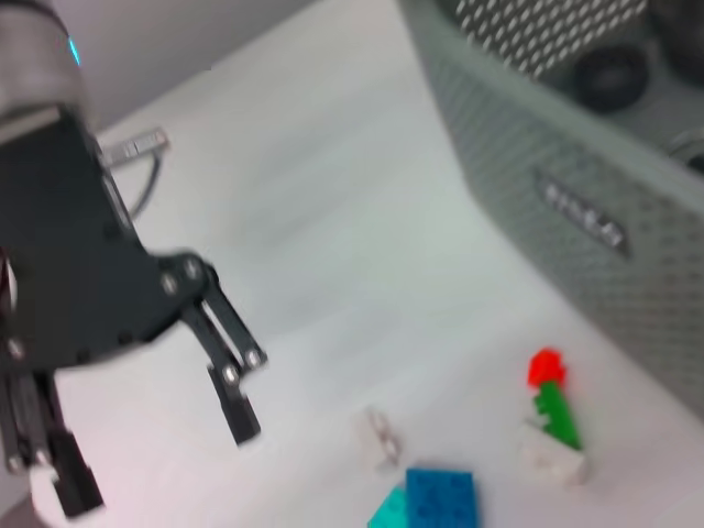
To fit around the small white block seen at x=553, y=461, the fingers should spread 0.7 in.
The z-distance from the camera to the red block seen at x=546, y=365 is 13.0 in.
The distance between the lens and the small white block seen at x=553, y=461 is 12.3 in.
